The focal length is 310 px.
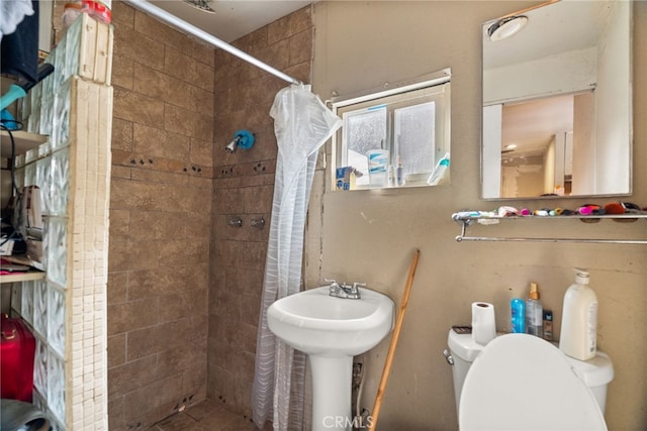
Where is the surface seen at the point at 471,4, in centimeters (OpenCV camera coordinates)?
(63, -90, 133)

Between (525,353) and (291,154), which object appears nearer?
(525,353)

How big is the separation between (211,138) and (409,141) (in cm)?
140

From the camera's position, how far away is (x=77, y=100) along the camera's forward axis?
0.80m

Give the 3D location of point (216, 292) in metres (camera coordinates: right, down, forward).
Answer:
(-0.73, 0.52, 2.12)

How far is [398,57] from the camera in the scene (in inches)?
59.2

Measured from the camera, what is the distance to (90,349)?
0.83 metres

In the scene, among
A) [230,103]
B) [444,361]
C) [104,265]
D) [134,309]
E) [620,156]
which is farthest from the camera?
[230,103]

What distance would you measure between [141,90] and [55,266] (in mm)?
1327

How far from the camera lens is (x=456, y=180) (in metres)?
1.34

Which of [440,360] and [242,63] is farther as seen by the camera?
[242,63]

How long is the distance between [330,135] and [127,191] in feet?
3.95

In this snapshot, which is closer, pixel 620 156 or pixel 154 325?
pixel 620 156

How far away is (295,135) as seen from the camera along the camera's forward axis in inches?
61.6

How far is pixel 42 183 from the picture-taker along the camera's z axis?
984 millimetres

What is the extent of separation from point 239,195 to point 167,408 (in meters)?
1.38

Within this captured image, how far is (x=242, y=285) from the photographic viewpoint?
6.49 ft

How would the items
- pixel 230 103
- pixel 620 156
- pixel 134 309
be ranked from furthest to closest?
1. pixel 230 103
2. pixel 134 309
3. pixel 620 156

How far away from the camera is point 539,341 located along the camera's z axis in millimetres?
948

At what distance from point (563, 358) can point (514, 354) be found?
0.42ft

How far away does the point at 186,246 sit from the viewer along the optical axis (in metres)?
2.04

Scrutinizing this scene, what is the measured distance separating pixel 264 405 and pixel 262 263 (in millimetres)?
763

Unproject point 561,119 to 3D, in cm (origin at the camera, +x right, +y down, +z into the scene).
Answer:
(89, -36, 116)
